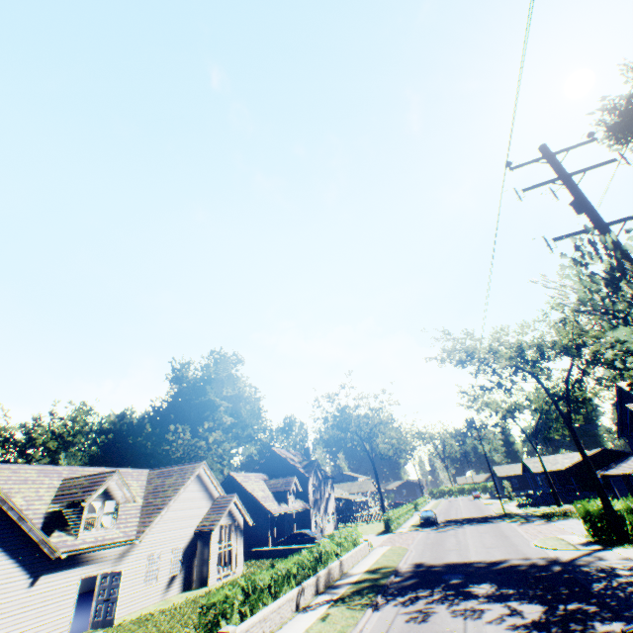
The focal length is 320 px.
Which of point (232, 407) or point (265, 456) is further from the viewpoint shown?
point (232, 407)

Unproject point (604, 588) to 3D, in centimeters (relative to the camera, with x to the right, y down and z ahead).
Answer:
(1191, 1125, 1307)

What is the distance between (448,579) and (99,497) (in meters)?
19.5

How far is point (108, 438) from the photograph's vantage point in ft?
220

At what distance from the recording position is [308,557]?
59.3 feet

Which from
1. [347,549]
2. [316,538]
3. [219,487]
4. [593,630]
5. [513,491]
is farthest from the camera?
[513,491]

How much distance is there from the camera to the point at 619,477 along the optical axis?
36281 mm

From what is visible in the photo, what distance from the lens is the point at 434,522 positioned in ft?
125

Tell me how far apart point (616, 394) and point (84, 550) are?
44.5m

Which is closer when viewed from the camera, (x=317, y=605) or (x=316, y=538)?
(x=317, y=605)

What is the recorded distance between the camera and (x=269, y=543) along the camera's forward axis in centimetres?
3161

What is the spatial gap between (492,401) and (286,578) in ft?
156

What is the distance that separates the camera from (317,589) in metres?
16.8

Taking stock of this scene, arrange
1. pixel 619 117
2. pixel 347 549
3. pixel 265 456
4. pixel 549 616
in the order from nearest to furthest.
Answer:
pixel 619 117, pixel 549 616, pixel 347 549, pixel 265 456

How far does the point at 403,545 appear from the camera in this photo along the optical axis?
91.6 feet

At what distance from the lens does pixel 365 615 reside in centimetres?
1296

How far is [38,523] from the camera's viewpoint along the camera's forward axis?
1560 cm

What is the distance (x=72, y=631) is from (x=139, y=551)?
152 inches

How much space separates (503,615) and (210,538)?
1873 cm

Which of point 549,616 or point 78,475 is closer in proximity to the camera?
point 549,616

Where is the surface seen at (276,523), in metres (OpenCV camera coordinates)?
(-4.67, 24.14, 36.88)

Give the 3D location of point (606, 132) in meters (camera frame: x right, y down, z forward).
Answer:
(7.48, -4.75, 8.16)

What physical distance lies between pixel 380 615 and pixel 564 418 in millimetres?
20859
